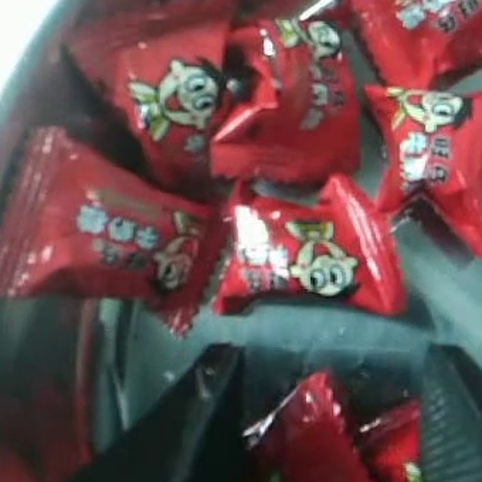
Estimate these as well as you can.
Query: What would it take, sideways and vertically, for the arm to point at the red candies at pixel (314, 465)?
Result: About 0.4 cm to the left and 0.8 cm down.
